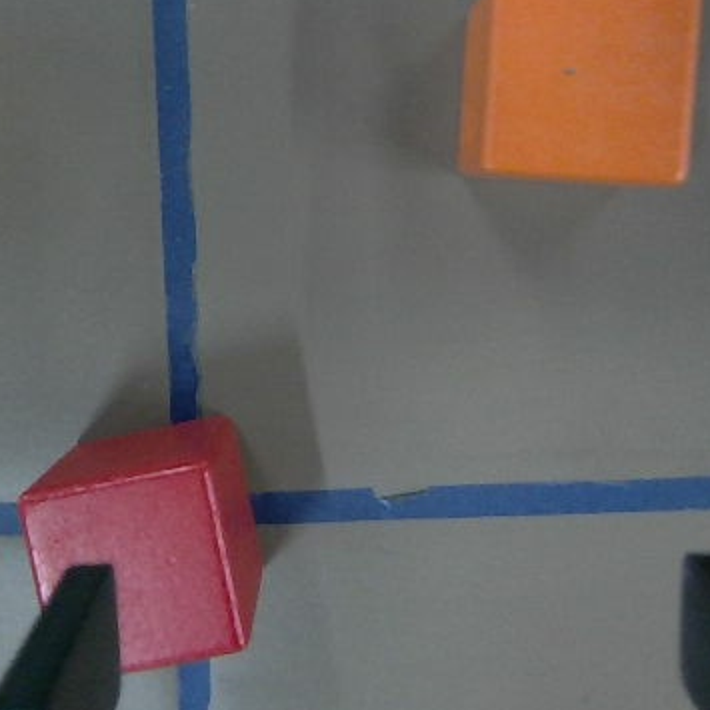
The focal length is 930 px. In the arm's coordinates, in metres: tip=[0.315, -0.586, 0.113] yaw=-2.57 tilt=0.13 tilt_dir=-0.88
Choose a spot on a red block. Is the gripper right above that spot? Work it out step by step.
Red block: at (153, 503)
Where the gripper would land: (372, 445)
Error right in the image ≈ -0.055 m
Error up in the image ≈ -0.003 m
Image right, in the arm's axes = (cos(yaw), sin(yaw)) = (cos(-2.57), sin(-2.57)) = (-0.841, -0.541)
Image up, in the arm's axes = (-sin(yaw), cos(yaw)) = (0.541, -0.841)
Move = error right · image right + error up · image up = -0.055 · (-0.841, -0.541) + (-0.003) · (0.541, -0.841) = (0.045, 0.032) m
New position = tip + move = (0.315, -0.586) + (0.045, 0.032) = (0.360, -0.554) m
Length of the move = √(0.045² + 0.032²) = 0.055 m
Lined up (within 0.02 m)? 0.055 ≥ 0.02, so no
